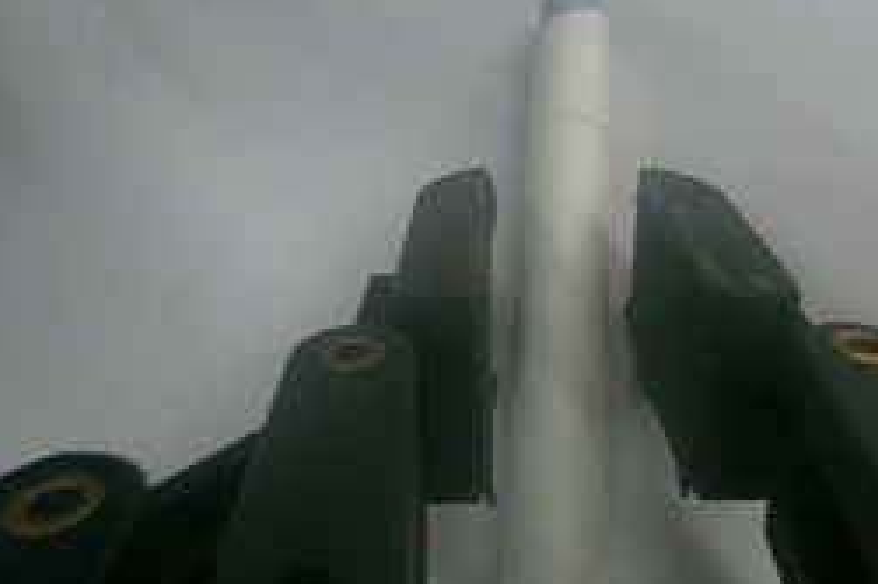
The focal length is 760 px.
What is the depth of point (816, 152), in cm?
12.0
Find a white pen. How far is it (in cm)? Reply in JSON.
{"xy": [571, 82], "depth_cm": 11.4}
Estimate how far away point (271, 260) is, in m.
0.111
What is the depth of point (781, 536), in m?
0.068
